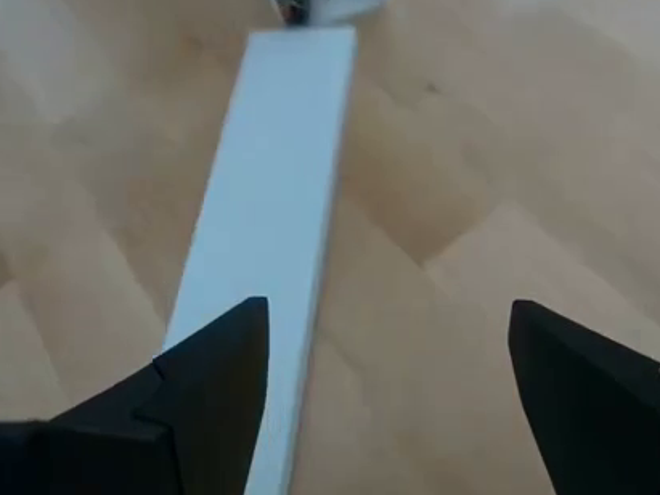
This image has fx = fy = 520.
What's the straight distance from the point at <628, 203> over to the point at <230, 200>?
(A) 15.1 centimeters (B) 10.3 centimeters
A
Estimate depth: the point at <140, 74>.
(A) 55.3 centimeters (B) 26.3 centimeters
B
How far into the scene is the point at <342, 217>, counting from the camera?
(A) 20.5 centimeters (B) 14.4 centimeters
A
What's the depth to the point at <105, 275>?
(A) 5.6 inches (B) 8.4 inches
B
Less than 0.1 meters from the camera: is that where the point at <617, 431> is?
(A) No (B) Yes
B
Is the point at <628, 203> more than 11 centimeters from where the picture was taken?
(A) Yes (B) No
A
